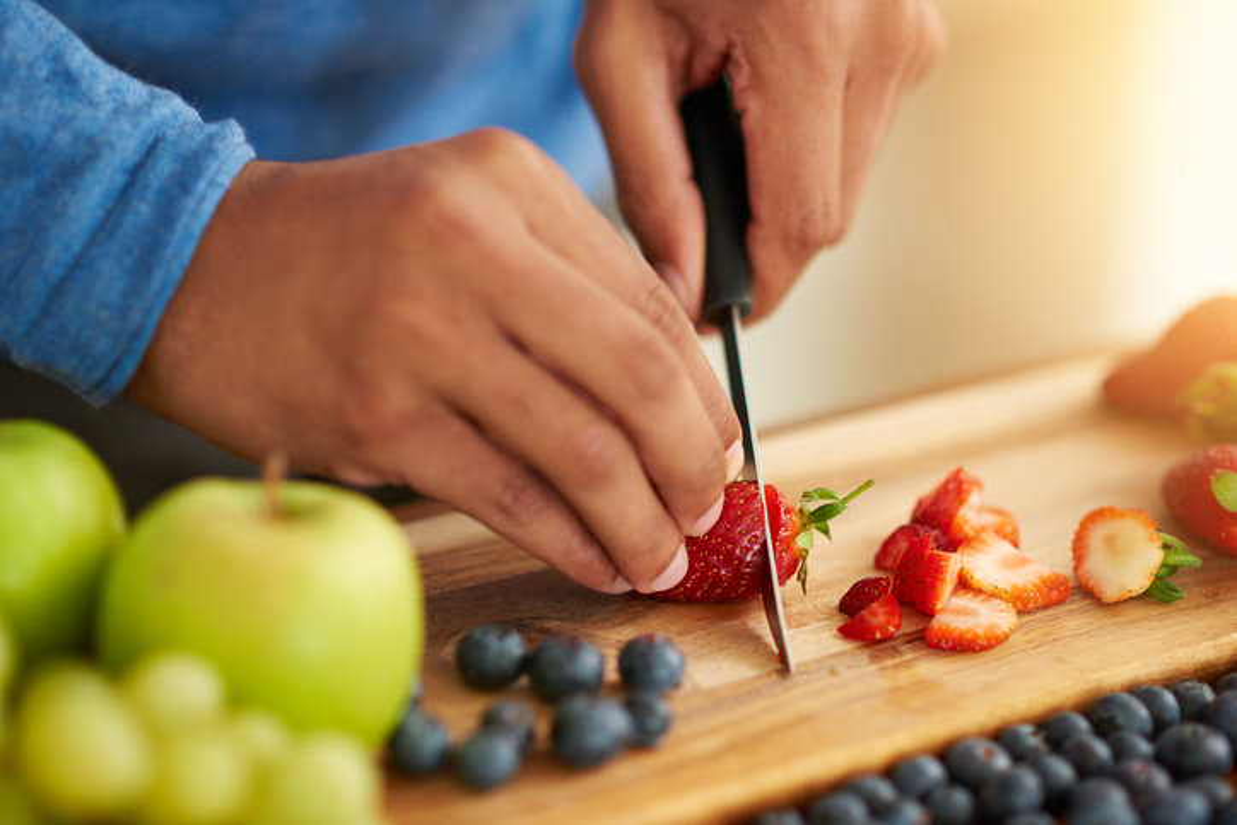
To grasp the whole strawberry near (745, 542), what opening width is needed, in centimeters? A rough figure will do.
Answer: 3 cm
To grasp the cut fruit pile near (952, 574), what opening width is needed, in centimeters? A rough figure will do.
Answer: 6 cm
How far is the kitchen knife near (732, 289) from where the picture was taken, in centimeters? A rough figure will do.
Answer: 39 cm
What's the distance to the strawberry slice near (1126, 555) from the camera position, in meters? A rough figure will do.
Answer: 0.35 m
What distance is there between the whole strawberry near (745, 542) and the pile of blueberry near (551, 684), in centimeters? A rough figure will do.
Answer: 7 cm
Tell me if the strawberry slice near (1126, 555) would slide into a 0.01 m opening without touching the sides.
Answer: no
